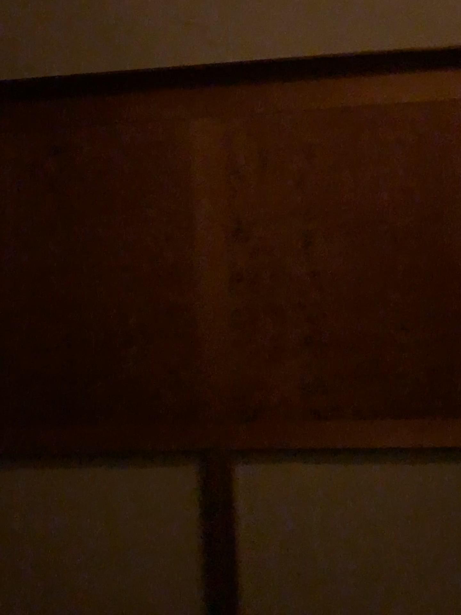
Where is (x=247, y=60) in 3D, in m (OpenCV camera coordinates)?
(0.06, -0.87, 1.85)

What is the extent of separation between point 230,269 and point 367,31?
3.24ft

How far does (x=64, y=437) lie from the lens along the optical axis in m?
1.88

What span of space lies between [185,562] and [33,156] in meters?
1.59

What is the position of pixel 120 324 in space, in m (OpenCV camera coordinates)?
(-0.40, 0.09, 1.86)

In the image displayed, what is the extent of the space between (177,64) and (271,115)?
40 cm

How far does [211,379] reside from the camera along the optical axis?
185 centimetres

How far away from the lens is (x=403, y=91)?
1.80 m

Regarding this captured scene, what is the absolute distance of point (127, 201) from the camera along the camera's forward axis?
73.1 inches

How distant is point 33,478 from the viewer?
6.27ft

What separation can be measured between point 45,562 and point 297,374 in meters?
1.17

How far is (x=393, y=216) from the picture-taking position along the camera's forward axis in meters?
1.81

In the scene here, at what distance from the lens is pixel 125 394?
186cm

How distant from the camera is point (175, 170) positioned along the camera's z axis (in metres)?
1.85

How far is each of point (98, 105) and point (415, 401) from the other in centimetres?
156

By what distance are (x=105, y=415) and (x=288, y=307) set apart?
2.54ft

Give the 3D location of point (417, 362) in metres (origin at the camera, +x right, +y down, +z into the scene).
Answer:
(0.67, 0.22, 1.81)

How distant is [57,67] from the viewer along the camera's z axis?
1.89 metres
